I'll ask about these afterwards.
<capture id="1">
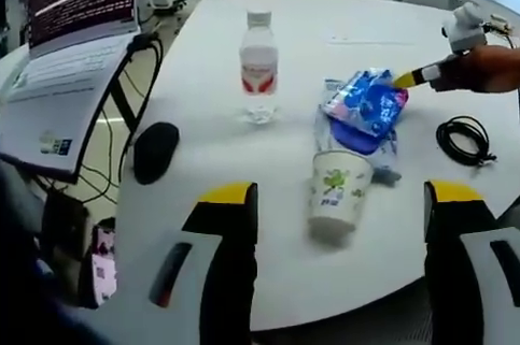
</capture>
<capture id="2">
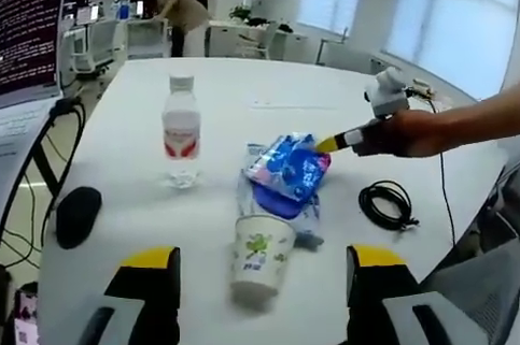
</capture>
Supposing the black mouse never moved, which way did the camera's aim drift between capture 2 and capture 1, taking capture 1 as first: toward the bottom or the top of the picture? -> the top
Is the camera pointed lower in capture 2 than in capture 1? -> no
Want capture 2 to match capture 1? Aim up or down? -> down
